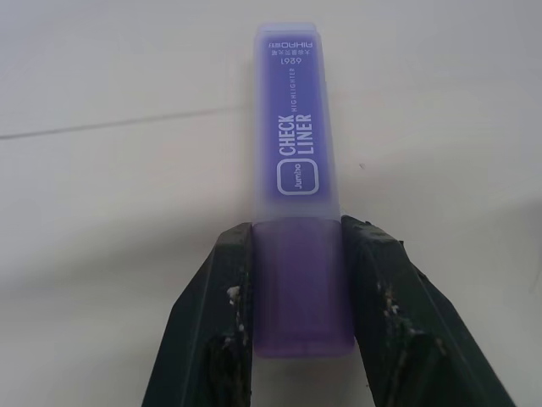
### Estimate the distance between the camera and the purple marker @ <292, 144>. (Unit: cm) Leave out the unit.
10.6

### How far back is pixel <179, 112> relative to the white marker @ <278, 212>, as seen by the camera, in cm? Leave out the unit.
Not in the image

